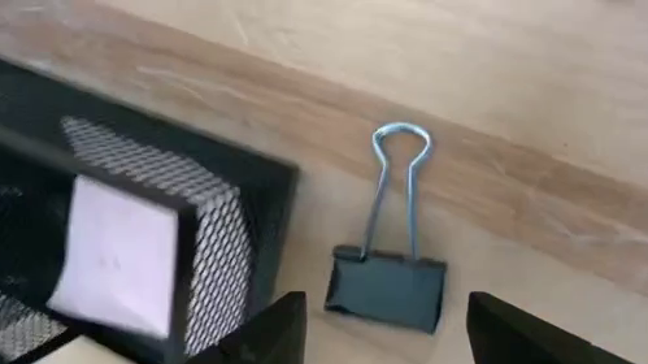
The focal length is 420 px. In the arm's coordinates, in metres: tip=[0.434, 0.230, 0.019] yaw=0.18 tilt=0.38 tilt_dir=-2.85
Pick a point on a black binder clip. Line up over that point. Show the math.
Black binder clip: at (386, 286)
Going straight down, the gripper lands at: (395, 292)
Gap right in the picture ≈ -0.003 m
Gap up in the picture ≈ 0.002 m
Picture right, in the arm's axes = (cos(yaw), sin(yaw)) = (cos(0.18), sin(0.18)) = (0.984, 0.179)
Picture up, in the arm's axes = (-sin(yaw), cos(yaw)) = (-0.179, 0.984)
Move = gap right × picture right + gap up × picture up = -0.003 × (0.984, 0.179) + 0.002 × (-0.179, 0.984) = (-0.003, 0.001) m
New position = tip + move = (0.434, 0.230) + (-0.003, 0.001) = (0.431, 0.231) m
Distance to move = √((-0.003)² + 0.001²) = 0.003 m
Lined up already (within 0.02 m)? 0.003 < 0.02, so yes
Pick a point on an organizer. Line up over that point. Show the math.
Organizer: at (125, 247)
Going straight down, the gripper lands at: (395, 292)
Gap right in the picture ≈ -0.089 m
Gap up in the picture ≈ 0.002 m
Picture right, in the arm's axes = (cos(yaw), sin(yaw)) = (cos(0.18), sin(0.18)) = (0.984, 0.179)
Picture up, in the arm's axes = (-sin(yaw), cos(yaw)) = (-0.179, 0.984)
Move = gap right × picture right + gap up × picture up = -0.089 × (0.984, 0.179) + 0.002 × (-0.179, 0.984) = (-0.088, -0.014) m
New position = tip + move = (0.434, 0.230) + (-0.088, -0.014) = (0.346, 0.216) m
Distance to move = √((-0.088)² + (-0.014)²) = 0.089 m
Lined up already (within 0.02 m)? 0.089 ≥ 0.02, so no
